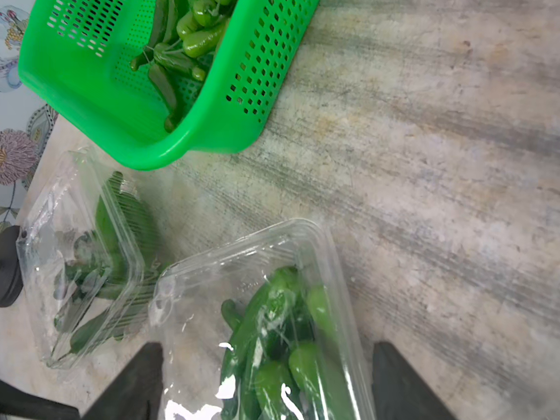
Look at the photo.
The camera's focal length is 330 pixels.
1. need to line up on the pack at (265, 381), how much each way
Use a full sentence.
The sideways and vertical offset from the gripper's axis to the pack at (265, 381) is 0.1 cm to the left and 8.2 cm down.
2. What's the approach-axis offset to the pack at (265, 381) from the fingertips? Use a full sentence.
To be level with the pack at (265, 381), the gripper must still advance 5.1 cm.
